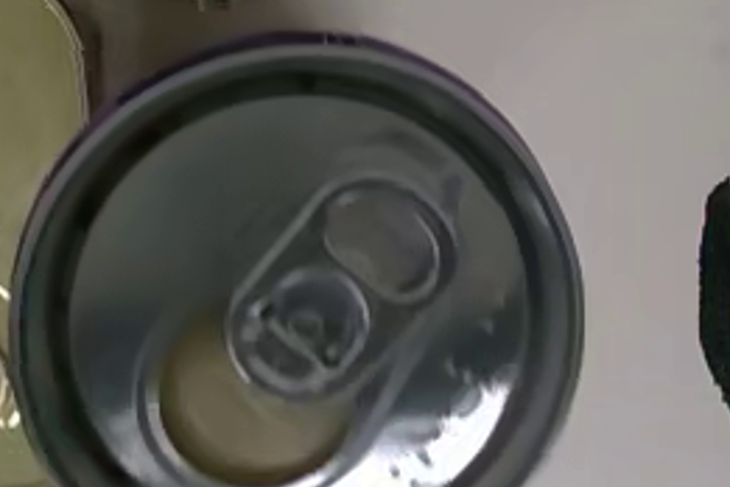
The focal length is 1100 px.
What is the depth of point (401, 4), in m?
0.256
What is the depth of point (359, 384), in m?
0.107
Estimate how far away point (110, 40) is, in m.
0.246
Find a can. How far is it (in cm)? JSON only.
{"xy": [303, 314], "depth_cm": 10.6}
